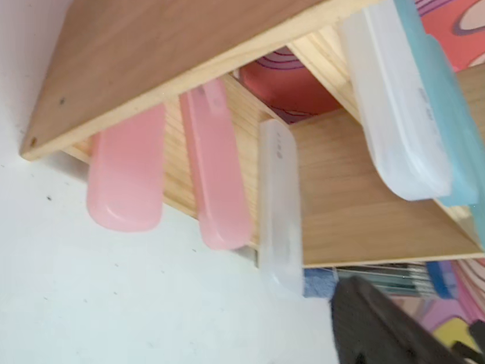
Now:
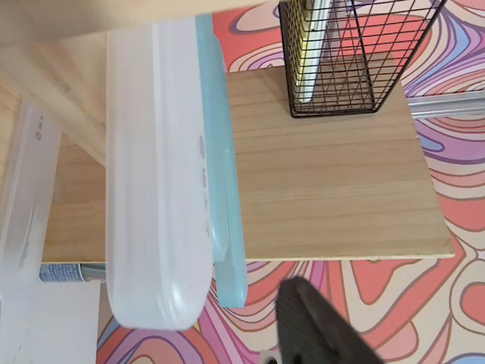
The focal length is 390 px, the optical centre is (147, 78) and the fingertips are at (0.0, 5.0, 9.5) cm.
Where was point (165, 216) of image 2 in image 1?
[398, 119]
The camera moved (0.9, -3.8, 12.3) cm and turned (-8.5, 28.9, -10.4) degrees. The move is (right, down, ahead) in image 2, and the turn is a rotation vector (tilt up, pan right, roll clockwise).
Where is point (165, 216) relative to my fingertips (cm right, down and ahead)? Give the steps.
Match in image 1: (398, 119)
Lens distortion: small
Corrected for the turn = (398, 119) rotated by (8.5, -28.9, 10.4) degrees = (169, 79)
Disparity in y = 79 - 216 = -137 px
Pixels from centre = 79 - 78 = 1 px
Depth = (focal length * move down - pixels from centre * move ahead) / disparity = (390 * (-3.8) - 1 * 12.3) / (-137) = (-1482 - 12.3) / (-137) = -1494.3 / (-137) = 10.9 cm
Right of the camera: about 0.5 cm
Down from the camera: about 3.6 cm
Offset = (right, down, depth) - fingertips = (0.5, 3.6, 10.9) - (0.0, 5.0, 9.5) = (0.5, -1.4, 1.4) cm
Would the fingertips close on that exact spot? no
